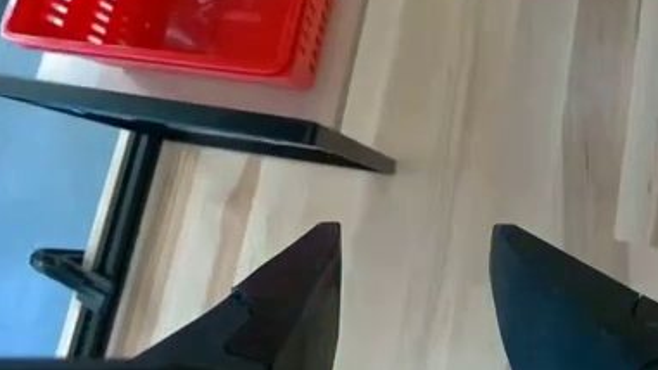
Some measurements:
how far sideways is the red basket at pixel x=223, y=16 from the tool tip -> left by 96 mm
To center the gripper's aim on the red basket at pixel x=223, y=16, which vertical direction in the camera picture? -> up
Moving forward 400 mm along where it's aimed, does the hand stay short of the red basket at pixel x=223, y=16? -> no
